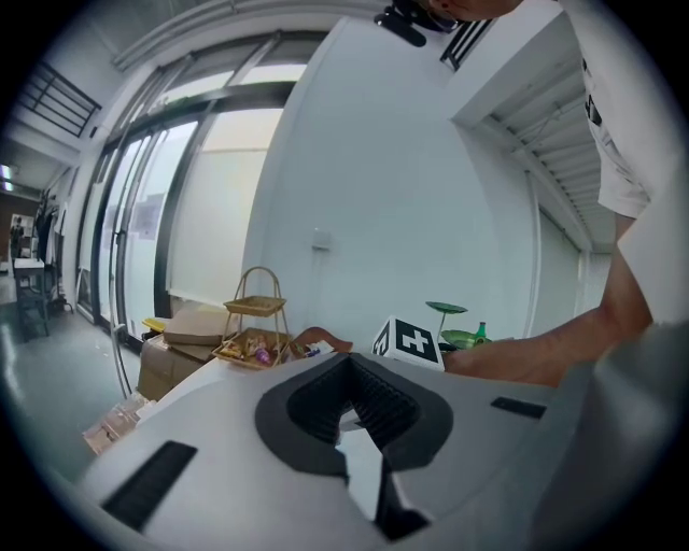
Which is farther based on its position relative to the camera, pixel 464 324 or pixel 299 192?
pixel 464 324

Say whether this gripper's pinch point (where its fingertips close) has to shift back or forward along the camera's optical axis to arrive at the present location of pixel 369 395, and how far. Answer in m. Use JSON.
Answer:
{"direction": "back", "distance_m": 0.029}

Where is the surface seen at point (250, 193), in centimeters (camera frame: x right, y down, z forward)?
(-70.4, -58.0, 100.9)

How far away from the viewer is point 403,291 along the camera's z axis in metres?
0.84

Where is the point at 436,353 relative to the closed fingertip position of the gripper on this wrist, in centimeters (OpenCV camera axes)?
(9.1, 3.7, 4.7)

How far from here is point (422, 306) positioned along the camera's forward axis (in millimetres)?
861

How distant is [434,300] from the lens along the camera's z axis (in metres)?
0.87

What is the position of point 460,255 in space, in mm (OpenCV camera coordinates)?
(703, -108, 893)

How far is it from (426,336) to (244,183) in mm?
1404

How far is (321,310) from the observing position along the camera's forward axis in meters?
0.79

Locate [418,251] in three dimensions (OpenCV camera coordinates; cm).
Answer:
(38.9, -11.9, 84.8)

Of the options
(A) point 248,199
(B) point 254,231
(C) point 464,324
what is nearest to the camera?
(B) point 254,231

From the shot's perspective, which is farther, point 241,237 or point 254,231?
point 241,237

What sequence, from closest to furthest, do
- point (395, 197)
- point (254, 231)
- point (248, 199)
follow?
point (254, 231) → point (395, 197) → point (248, 199)

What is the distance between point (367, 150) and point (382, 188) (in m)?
0.26

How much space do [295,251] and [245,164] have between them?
943 millimetres

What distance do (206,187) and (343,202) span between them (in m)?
1.17

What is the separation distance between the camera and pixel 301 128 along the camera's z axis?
73.5cm

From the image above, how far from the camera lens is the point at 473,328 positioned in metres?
0.93

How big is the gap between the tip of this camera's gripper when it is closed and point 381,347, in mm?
81

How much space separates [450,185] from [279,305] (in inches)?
46.28

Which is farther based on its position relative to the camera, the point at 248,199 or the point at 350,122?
the point at 248,199

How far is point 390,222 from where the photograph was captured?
0.82 meters

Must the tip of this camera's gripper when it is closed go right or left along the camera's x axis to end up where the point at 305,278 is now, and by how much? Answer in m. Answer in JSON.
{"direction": "left", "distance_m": 0.213}

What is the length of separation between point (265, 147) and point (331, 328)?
1404 mm

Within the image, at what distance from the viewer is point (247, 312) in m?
0.45

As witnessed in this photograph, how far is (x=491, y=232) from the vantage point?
937 mm
